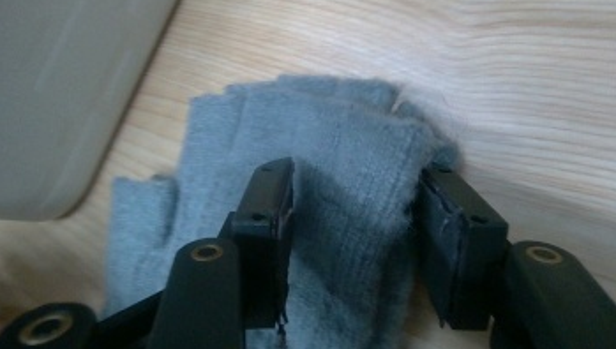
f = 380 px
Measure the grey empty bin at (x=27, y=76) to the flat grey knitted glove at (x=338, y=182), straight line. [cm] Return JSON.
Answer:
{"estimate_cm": 12}
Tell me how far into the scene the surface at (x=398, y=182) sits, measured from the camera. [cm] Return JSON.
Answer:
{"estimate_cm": 9}
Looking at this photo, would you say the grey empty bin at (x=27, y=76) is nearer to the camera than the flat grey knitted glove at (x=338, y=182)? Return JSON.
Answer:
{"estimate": false}
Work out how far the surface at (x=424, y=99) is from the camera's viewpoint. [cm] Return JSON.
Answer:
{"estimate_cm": 12}
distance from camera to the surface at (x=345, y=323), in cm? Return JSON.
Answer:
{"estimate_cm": 9}
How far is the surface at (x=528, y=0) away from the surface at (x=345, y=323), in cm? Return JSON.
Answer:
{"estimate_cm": 11}
